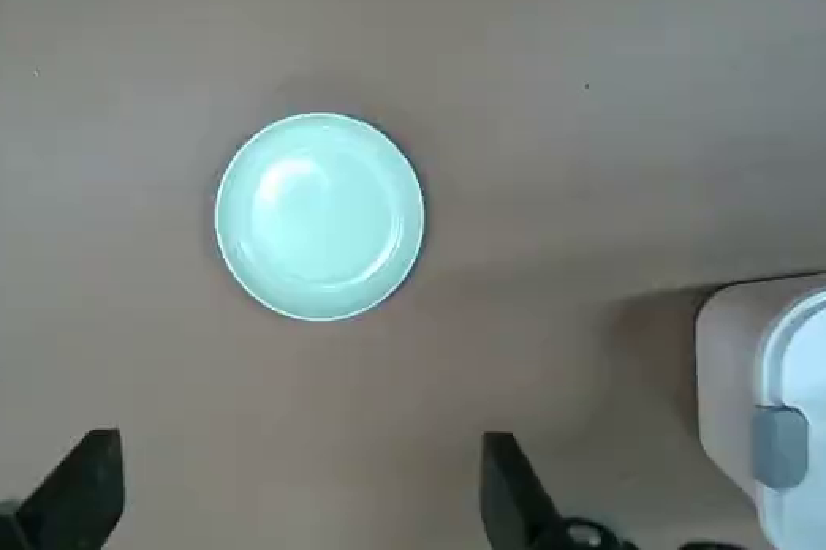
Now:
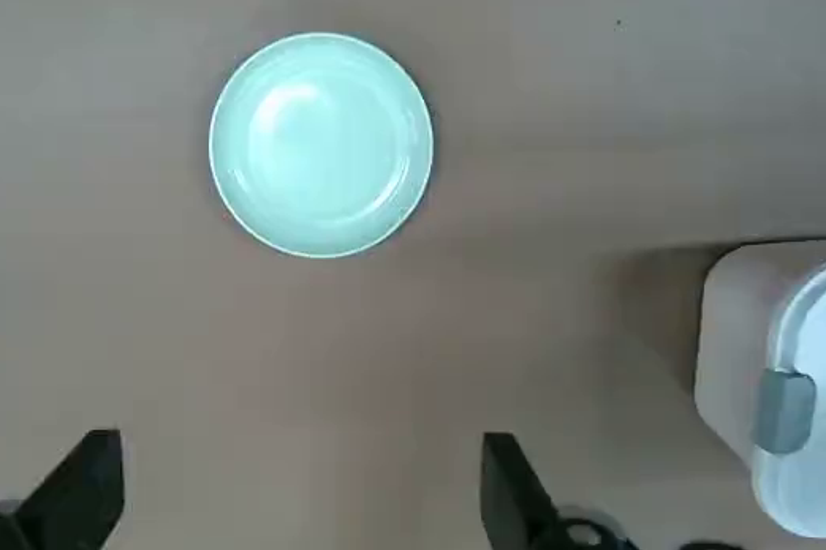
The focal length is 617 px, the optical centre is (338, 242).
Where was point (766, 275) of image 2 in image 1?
[747, 313]
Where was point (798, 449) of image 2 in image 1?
[797, 483]
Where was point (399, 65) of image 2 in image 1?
[388, 138]
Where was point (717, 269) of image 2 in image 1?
[705, 311]
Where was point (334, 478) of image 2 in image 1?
[350, 538]
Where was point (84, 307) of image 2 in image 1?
[103, 379]
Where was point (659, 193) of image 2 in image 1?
[641, 242]
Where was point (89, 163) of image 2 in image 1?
[106, 243]
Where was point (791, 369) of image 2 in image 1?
[780, 402]
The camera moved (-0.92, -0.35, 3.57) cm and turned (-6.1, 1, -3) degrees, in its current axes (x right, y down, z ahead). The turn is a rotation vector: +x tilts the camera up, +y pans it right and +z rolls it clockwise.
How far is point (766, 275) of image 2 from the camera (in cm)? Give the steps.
Same point in image 1: (747, 313)
Lens distortion: small
Without the rotation = (747, 313) rotated by (6.1, -1, 3) degrees = (726, 267)
Parallax in x = 726 - 766 = -40 px
Pixels from centre = 726 - 338 = 388 px
Depth = (focal length · move right - pixels from centre · move ahead) / parallax = (617 · (-0.92) - 388 · 3.57) / (-40) = (-567.64 - 1385.16) / (-40) = -1952.8 / (-40) = 48.8 cm
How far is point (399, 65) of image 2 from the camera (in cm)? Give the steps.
Same point in image 1: (388, 138)
Lens distortion: small
Without the rotation = (388, 138) rotated by (6.1, -1, 3) degrees = (385, 72)
Parallax in x = 385 - 399 = -14 px
Pixels from centre = 385 - 338 = 47 px
Depth = (focal length · move right - pixels from centre · move ahead) / parallax = (617 · (-0.92) - 47 · 3.57) / (-14) = (-567.64 - 167.79) / (-14) = -735.43 / (-14) = 52.5 cm
